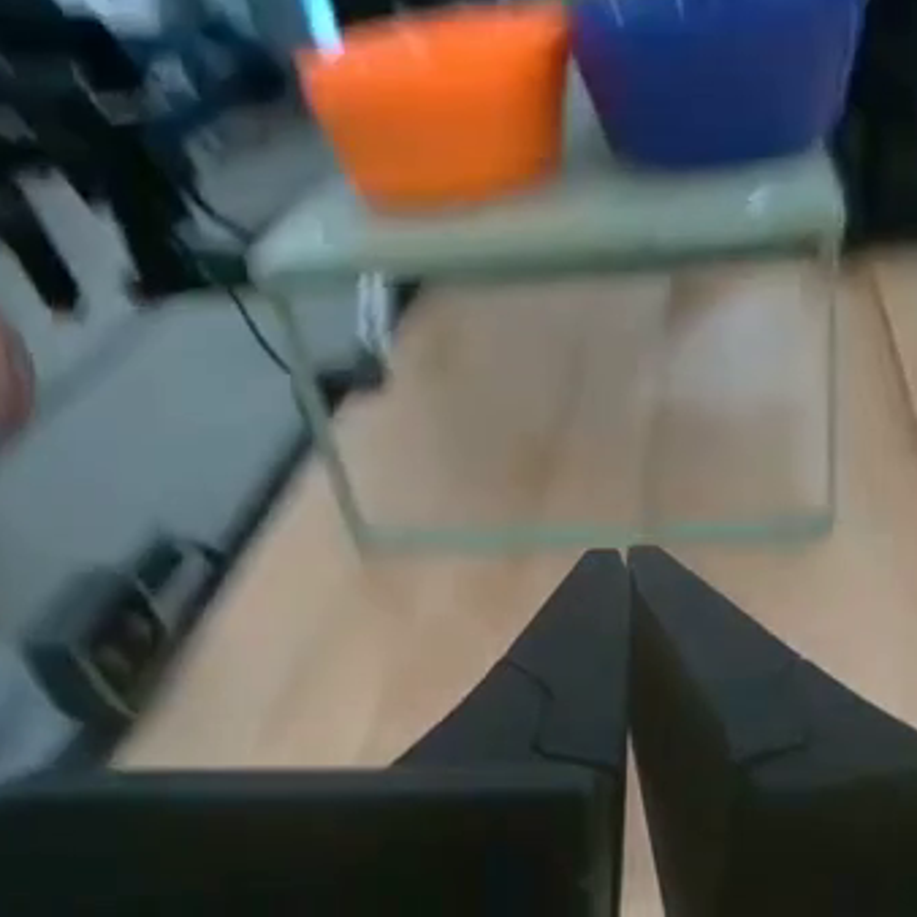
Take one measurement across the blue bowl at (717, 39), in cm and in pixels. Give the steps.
True size ~ 10.8 cm
Edges: (584, 81), (854, 39)
Apparent size = sqrt((854 - 584)**2 + (81 - 39)**2) = 273 px
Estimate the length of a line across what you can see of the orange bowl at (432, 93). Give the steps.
True size ~ 10.5 cm
Edges: (325, 132), (561, 85)
Apparent size = sqrt((561 - 325)**2 + (132 - 85)**2) = 241 px
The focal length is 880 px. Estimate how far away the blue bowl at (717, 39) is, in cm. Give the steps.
Distance = focal length * true size / apparent size = 880 * 10.8 / 273 = 34.8 cm
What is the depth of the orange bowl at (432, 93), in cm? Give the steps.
Distance = focal length * true size / apparent size = 880 * 10.5 / 241 = 38.3 cm
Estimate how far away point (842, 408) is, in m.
0.479
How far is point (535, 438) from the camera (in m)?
0.501
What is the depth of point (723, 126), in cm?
35.1
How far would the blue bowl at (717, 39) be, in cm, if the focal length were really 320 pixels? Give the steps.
Distance = focal length * true size / apparent size = 320 * 10.8 / 273 = 12.7 cm
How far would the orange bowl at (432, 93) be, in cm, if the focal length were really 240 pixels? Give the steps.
Distance = focal length * true size / apparent size = 240 * 10.5 / 241 = 10.5 cm
